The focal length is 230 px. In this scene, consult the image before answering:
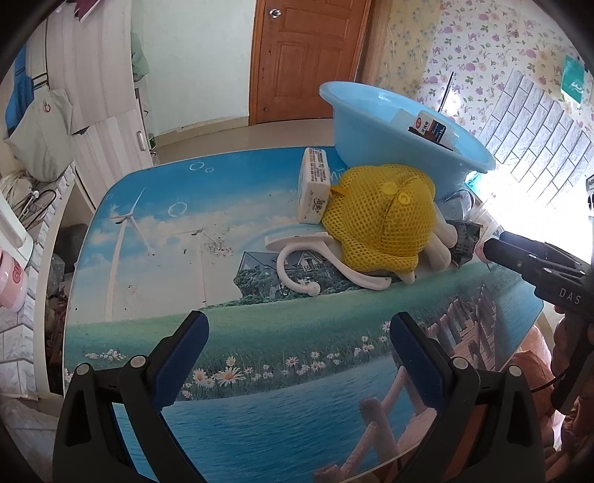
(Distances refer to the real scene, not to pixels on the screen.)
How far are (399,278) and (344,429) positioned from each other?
130mm

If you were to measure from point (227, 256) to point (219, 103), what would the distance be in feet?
5.05

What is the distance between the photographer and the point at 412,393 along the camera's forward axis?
12.2 centimetres

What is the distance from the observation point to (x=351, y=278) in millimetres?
172

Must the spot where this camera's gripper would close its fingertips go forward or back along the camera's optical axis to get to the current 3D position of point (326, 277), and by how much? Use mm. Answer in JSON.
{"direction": "forward", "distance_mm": 46}

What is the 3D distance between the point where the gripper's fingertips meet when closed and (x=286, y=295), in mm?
34

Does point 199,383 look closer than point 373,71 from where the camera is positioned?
Yes

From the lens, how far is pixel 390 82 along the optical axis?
4.282 feet

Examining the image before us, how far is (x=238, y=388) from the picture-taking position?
0.12 m

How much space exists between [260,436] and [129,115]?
3.334ft

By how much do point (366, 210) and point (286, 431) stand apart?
0.16 m

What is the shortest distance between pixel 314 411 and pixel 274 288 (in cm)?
9.1

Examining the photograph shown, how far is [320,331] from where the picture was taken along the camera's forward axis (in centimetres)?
14.9

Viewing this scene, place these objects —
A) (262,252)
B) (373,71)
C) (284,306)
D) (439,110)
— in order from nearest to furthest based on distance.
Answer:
(284,306), (262,252), (439,110), (373,71)

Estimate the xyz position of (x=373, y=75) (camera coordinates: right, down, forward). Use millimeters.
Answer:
(588, -1363, 1341)

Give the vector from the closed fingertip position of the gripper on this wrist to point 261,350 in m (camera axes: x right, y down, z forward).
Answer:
(-0.024, 0.031, 0.006)

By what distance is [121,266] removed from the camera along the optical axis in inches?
6.22

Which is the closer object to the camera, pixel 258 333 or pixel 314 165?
pixel 258 333

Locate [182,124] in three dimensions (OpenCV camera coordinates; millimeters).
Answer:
(-792, -842, 1237)

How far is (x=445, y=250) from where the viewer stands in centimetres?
17.4

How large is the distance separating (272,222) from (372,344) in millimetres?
135

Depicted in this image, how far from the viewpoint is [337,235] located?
0.19 m

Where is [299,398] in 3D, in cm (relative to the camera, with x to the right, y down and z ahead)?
(0.1, 9.2, 11.9)

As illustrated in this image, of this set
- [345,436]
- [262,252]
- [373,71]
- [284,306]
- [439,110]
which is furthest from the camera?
[373,71]

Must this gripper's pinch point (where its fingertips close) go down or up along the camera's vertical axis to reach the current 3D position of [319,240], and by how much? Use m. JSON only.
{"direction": "up", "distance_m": 0.041}

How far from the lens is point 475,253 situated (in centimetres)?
21.9
